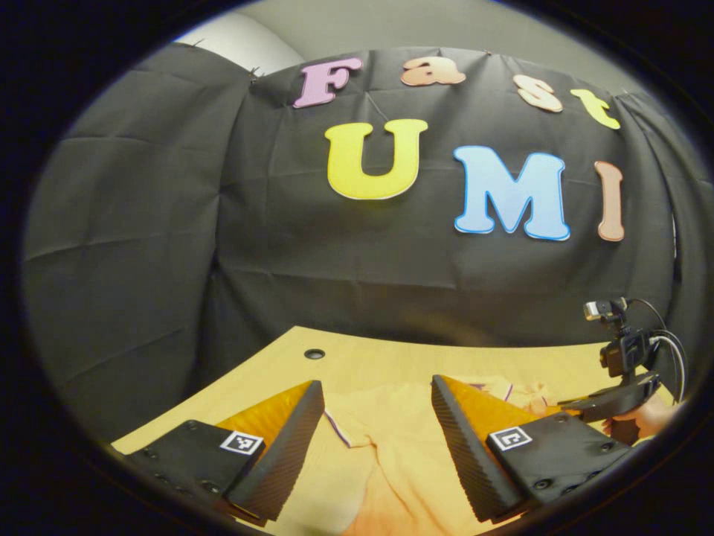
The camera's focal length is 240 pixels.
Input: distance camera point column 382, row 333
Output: 79.1 centimeters
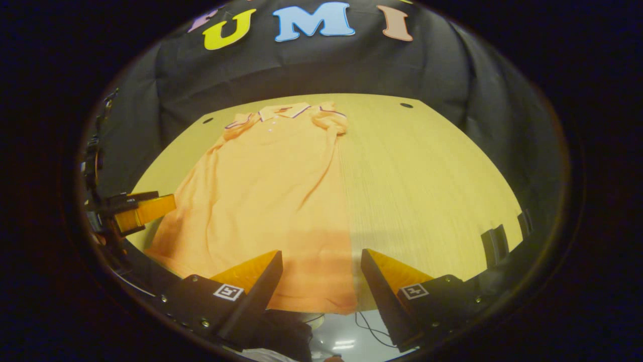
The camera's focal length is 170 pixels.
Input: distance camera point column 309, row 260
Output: 16.9 centimeters
